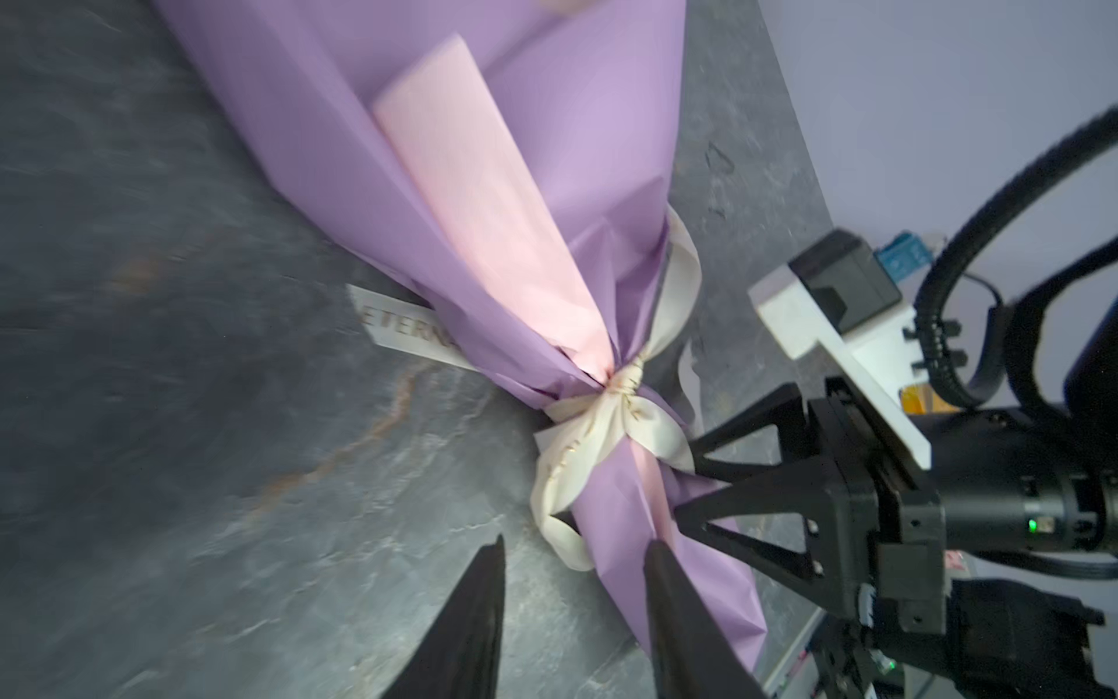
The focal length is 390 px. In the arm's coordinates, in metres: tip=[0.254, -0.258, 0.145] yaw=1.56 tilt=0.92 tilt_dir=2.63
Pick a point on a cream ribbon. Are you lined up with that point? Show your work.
Cream ribbon: at (607, 416)
Going straight down, the gripper lands at: (424, 523)
Gap right in the picture ~ 0.069 m
Gap up in the picture ~ 0.048 m
Picture right, in the arm's axes = (cos(yaw), sin(yaw)) = (cos(1.56), sin(1.56)) = (0.011, 1.000)
Picture up, in the arm's axes = (-sin(yaw), cos(yaw)) = (-1.000, 0.011)
Move = gap right * picture right + gap up * picture up = 0.069 * (0.011, 1.000) + 0.048 * (-1.000, 0.011) = (-0.047, 0.070) m
Target = tip + move = (0.254, -0.258) + (-0.047, 0.070) = (0.207, -0.188) m
Distance to move = sqrt((-0.047)**2 + 0.070**2) = 0.084 m
Lined up (within 0.02 m)? 0.084 >= 0.02, so no
